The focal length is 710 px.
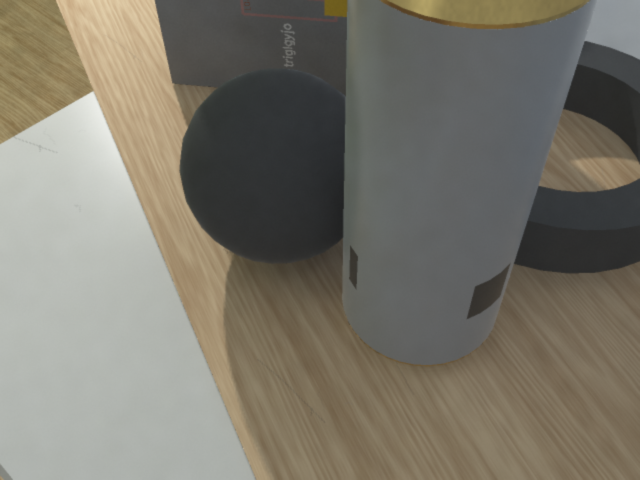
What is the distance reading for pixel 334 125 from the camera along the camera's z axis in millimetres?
221

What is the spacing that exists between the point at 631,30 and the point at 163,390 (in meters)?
0.284

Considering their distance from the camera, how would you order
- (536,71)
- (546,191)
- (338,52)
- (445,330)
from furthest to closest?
(338,52), (546,191), (445,330), (536,71)

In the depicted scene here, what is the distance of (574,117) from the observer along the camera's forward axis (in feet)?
1.022

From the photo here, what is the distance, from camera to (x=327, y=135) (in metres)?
0.219

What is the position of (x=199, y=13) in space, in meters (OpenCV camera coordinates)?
(-0.050, -0.095, 0.298)

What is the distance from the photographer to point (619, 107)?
296 millimetres

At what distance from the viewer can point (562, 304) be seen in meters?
0.249

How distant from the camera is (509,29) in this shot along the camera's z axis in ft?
0.437

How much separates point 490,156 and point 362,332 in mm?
91

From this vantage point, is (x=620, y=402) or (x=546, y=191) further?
(x=546, y=191)

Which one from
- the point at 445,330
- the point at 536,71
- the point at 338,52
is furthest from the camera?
the point at 338,52

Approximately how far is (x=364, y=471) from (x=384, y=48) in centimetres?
12.6

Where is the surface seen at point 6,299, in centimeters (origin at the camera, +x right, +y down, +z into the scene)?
(-11.2, 2.1, 25.5)

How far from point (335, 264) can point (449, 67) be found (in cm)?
12.9

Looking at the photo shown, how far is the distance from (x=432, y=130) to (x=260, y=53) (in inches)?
6.79

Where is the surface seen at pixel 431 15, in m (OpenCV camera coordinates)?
(0.021, -0.042, 0.134)

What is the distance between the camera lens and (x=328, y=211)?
8.79 inches

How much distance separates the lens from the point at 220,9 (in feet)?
0.968

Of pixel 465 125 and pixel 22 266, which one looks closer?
pixel 465 125

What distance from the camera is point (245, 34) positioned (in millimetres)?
302

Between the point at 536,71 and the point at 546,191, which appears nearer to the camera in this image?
the point at 536,71

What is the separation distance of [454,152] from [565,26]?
34 mm
